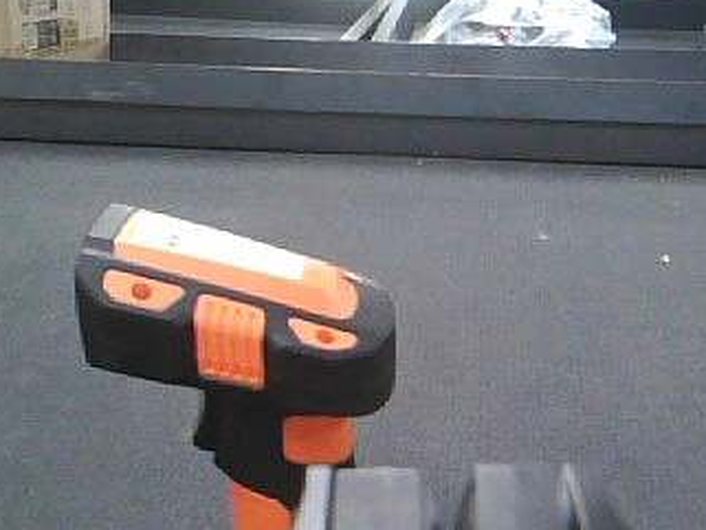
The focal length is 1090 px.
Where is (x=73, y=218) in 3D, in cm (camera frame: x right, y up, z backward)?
(-21.3, 3.5, -85.9)

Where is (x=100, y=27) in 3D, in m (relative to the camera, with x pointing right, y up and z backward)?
(-0.285, 0.270, -1.268)

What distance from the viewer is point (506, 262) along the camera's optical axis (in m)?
0.779

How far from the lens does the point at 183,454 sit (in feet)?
1.870

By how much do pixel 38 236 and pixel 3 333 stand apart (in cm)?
14.9

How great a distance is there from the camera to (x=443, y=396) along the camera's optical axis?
0.616 metres

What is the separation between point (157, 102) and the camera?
99.6cm

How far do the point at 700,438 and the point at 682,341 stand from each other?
10.9 centimetres

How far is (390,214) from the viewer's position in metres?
0.861

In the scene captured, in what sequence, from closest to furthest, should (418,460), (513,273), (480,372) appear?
1. (418,460)
2. (480,372)
3. (513,273)

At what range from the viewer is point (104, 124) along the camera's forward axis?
101.4 cm

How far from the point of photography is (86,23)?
1222 millimetres

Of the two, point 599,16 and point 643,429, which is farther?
point 599,16

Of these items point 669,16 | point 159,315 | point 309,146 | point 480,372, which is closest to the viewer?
point 159,315

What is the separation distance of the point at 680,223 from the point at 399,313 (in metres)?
0.269

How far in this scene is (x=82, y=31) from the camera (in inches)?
47.92

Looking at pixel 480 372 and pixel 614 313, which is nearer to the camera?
pixel 480 372

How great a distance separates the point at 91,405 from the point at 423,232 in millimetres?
307

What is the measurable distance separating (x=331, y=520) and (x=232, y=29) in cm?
179.9

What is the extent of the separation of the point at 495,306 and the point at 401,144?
1.007ft

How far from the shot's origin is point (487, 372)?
0.640 meters

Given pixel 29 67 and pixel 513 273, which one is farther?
pixel 29 67

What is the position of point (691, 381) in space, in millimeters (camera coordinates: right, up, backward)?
(196, -68, -621)
